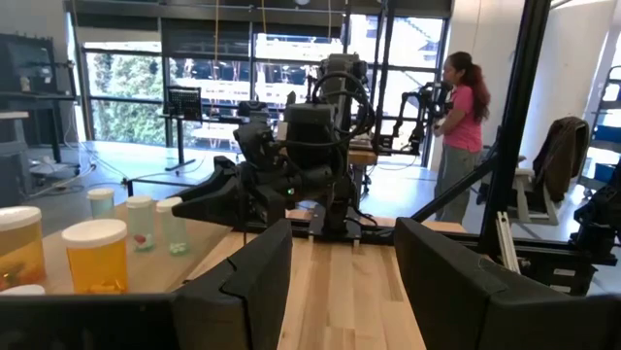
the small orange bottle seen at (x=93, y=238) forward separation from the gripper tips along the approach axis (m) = 0.118
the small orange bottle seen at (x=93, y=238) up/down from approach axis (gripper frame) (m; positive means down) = 0.074
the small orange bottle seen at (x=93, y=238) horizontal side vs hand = left
